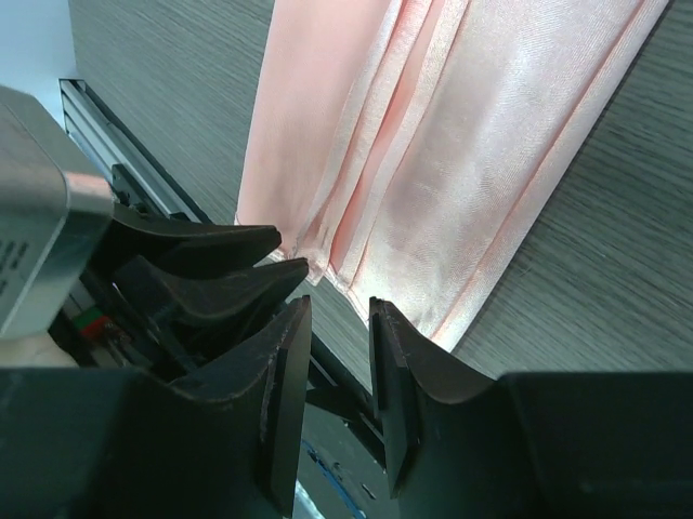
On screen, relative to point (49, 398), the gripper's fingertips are higher.
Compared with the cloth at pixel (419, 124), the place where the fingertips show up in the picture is lower.
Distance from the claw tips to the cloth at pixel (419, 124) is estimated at 84 mm.
